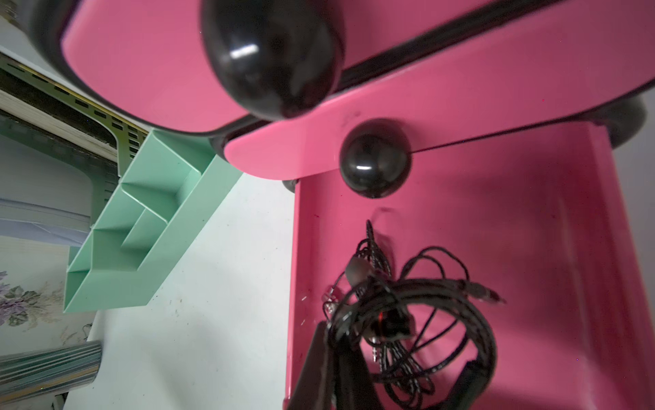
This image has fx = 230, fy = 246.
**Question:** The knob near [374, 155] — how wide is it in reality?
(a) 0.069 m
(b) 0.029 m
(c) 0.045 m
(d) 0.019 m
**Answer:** (b)

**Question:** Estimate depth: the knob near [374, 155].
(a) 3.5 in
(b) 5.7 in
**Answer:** (a)

